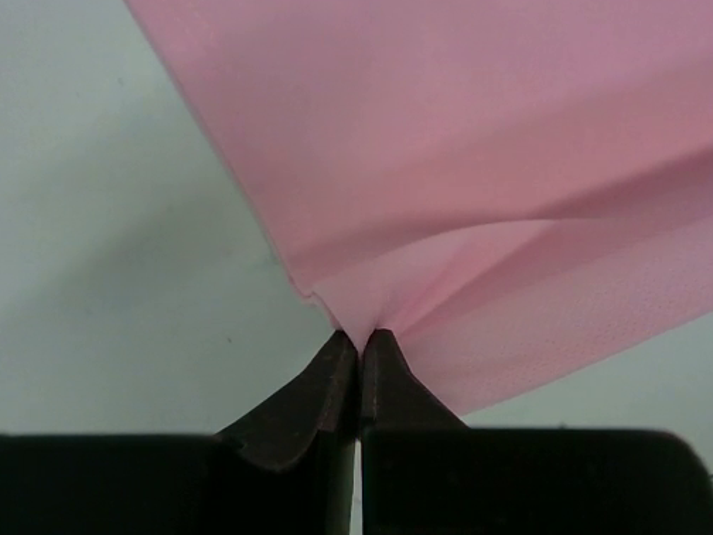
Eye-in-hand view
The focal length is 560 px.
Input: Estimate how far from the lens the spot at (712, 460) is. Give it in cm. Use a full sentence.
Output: The distance from the camera to the spot at (712, 460) is 25.3 cm.
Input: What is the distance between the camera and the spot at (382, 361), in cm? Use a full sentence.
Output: Seen from the camera, the spot at (382, 361) lies at a depth of 11.5 cm.
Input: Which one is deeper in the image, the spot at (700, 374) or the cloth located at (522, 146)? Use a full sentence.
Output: Of the two, the cloth located at (522, 146) and the spot at (700, 374), the farther is the spot at (700, 374).
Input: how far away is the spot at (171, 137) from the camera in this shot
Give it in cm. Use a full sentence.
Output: The spot at (171, 137) sits 20.5 cm from the camera.
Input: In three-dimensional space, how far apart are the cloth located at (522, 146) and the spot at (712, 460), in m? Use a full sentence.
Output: In the real scene, the cloth located at (522, 146) and the spot at (712, 460) are separated by 0.185 m, point to point.
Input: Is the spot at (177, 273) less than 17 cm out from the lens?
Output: No
